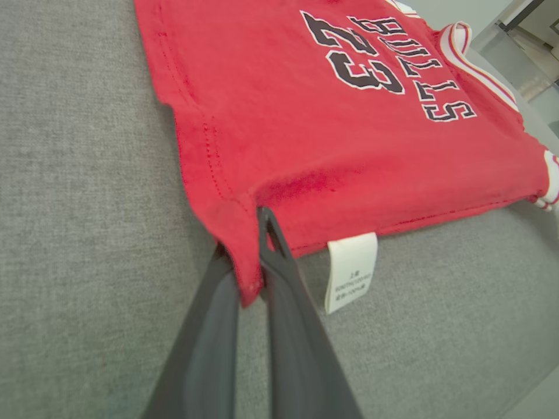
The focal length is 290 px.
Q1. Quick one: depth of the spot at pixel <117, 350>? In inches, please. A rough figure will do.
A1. That's 4 inches.

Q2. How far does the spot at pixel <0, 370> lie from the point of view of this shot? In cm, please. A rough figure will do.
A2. Its depth is about 7 centimeters.

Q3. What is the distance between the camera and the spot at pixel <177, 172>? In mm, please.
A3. Estimated at 126 millimeters.

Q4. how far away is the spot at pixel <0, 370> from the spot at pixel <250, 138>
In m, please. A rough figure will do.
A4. 0.13 meters

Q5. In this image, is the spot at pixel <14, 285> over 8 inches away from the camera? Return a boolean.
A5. False

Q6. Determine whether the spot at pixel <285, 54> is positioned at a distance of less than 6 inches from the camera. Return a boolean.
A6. False

